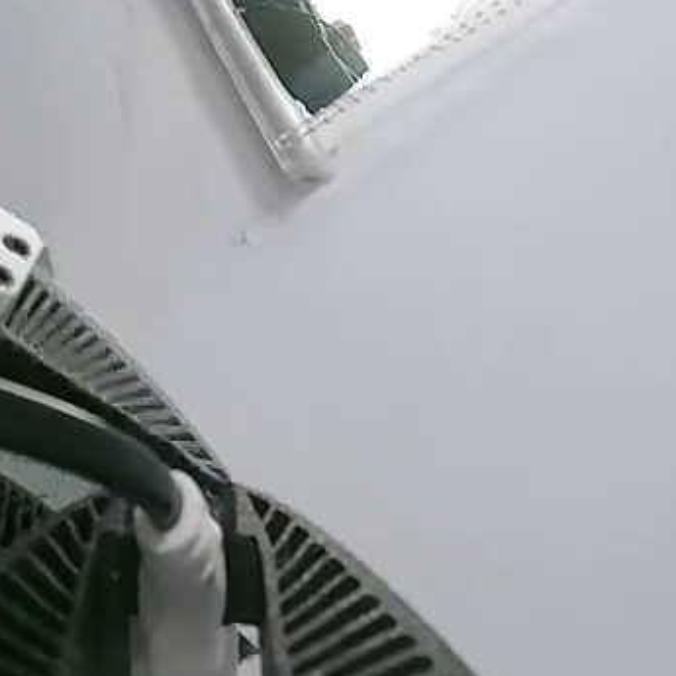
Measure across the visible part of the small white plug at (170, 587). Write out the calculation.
Actual size ≈ 1.1 cm
Opposite edges: (138, 587), (226, 587)
Size in pixels = 226 - 138 = 88 px
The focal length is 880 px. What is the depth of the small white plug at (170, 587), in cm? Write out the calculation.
Depth = focal length × actual size / size in pixels = 880 × 1.1 / 88 = 11.0 cm
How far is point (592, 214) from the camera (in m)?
0.558
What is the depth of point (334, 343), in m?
0.622
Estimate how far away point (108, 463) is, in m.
0.094
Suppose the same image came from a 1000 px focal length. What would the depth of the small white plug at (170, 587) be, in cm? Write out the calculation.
Depth = focal length × actual size / size in pixels = 1000 × 1.1 / 88 = 12.5 cm
